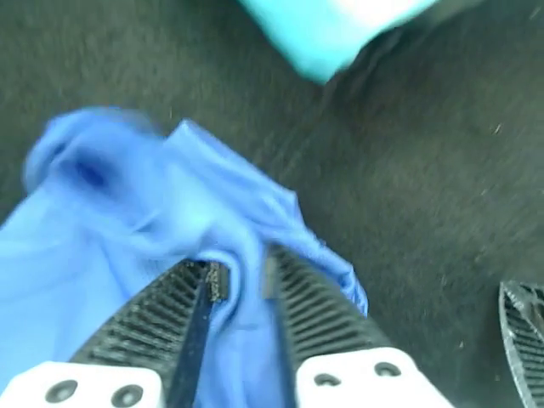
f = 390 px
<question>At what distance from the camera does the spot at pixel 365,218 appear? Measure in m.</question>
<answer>0.16m</answer>
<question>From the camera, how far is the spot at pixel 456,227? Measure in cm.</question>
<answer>16cm</answer>
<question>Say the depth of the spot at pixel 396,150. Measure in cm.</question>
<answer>16cm</answer>
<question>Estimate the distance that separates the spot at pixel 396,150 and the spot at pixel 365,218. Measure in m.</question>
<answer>0.03m</answer>
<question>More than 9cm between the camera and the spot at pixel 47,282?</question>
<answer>yes</answer>
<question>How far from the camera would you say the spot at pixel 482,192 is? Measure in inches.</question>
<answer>6in</answer>
